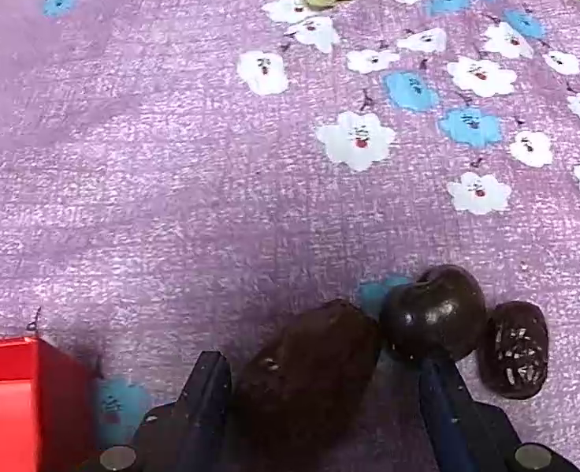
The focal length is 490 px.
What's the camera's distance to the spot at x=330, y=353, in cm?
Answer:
~11.2cm
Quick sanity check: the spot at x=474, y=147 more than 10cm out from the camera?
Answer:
Yes
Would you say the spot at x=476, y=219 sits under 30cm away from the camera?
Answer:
Yes
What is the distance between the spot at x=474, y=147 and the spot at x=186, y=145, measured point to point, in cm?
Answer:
~10.3cm
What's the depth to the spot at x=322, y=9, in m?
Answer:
~0.200m
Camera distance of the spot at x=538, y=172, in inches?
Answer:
~6.2in
